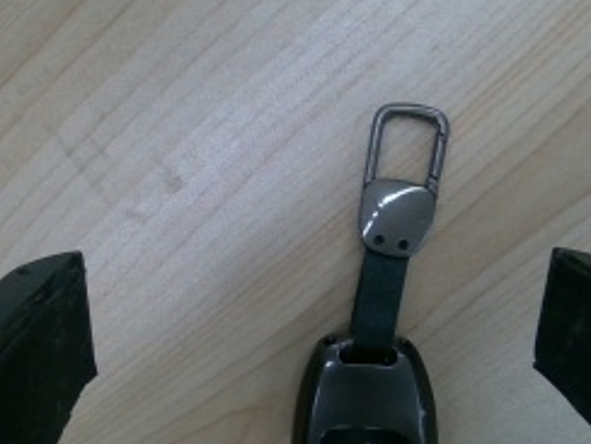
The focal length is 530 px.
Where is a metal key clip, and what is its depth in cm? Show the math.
Location: (400, 202)
Edges: (390, 255), (414, 104)
Size in the image = sqrt((414 - 390)^2 + (255 - 104)^2) = 153 px
True size: about 4.4 cm
Depth = focal length * true size / size in the image = 530 * 4.4 / 153 = 15.2 cm
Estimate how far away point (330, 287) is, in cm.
16.0
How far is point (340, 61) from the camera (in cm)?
15.3
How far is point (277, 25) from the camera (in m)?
0.154
